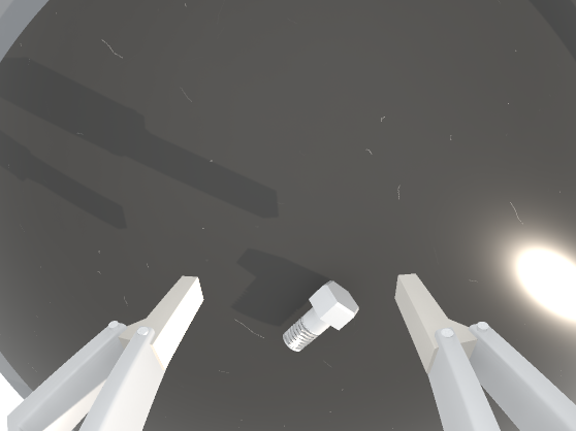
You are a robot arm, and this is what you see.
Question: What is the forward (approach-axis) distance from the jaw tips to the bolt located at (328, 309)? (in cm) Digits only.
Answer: 0.9

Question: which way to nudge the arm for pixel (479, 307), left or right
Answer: right

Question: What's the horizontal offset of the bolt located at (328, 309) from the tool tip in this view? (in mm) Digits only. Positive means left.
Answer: -16

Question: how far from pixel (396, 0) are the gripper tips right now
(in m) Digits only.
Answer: 0.164

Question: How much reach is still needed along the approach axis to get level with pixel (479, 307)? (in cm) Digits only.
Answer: 3.8

